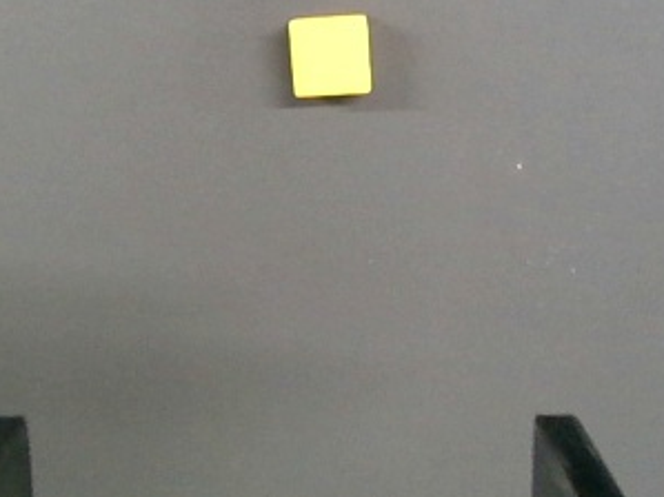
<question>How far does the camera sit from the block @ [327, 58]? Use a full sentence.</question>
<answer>From the look of it, the block @ [327, 58] is 53.7 cm from the camera.</answer>
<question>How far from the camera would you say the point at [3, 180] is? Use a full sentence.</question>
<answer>In camera coordinates, the point at [3, 180] has a depth of 61.9 cm.</answer>
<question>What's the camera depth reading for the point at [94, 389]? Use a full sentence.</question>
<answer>Relative to the camera, the point at [94, 389] sits at a depth of 66.0 cm.</answer>
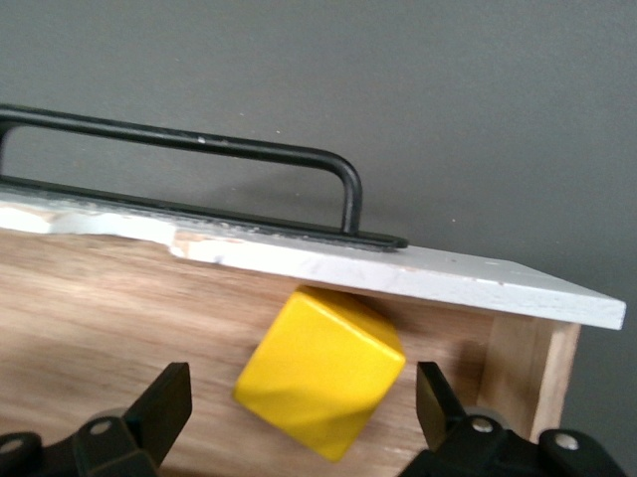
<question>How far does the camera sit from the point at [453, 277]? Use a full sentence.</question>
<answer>From the look of it, the point at [453, 277] is 11.0 cm from the camera.</answer>
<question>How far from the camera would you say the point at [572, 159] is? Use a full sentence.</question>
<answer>In camera coordinates, the point at [572, 159] has a depth of 28.5 cm.</answer>
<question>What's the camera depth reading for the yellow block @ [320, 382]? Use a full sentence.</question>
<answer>Relative to the camera, the yellow block @ [320, 382] sits at a depth of 15.0 cm.</answer>
